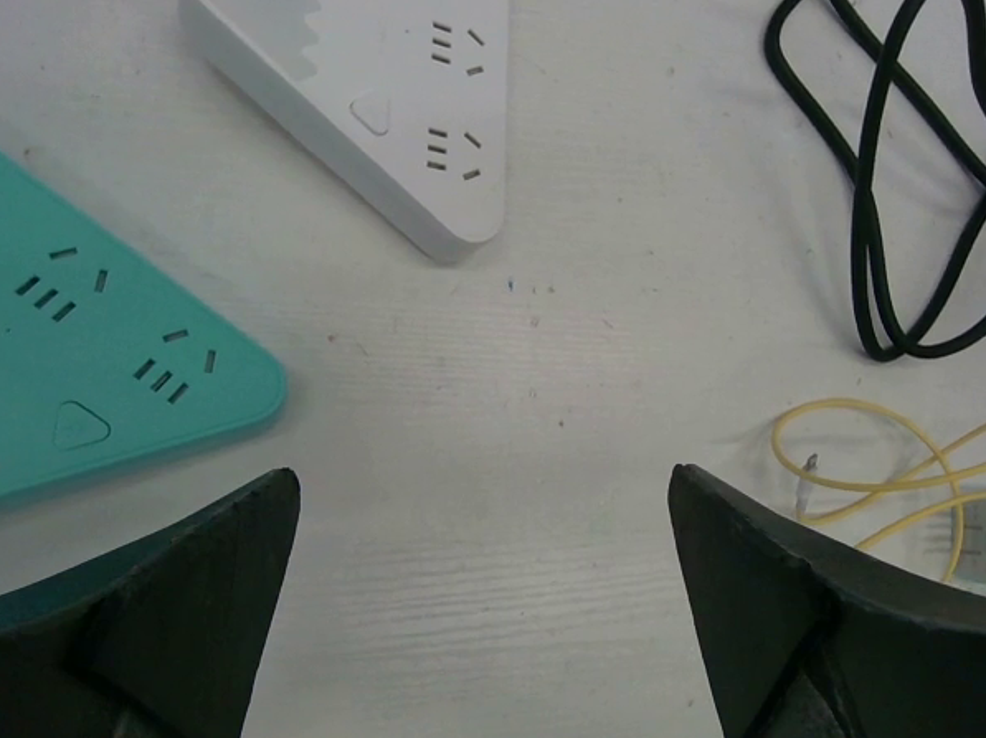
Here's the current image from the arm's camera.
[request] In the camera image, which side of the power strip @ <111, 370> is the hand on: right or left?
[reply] Right
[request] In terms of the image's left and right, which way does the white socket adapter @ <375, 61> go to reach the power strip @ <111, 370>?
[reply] Left
